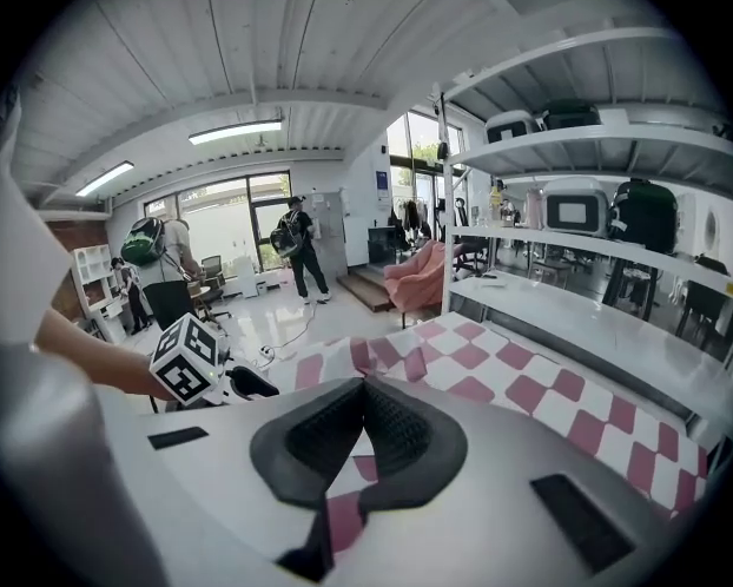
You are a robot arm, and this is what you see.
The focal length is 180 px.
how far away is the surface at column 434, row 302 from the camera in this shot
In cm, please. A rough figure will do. About 172 cm.
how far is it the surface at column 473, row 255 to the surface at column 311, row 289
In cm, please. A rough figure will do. About 294 cm.
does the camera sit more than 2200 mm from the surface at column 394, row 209 Yes.
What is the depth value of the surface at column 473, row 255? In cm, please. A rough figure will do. About 275 cm.
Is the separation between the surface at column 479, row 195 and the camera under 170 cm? Yes.
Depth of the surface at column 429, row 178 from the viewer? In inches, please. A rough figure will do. About 181 in.
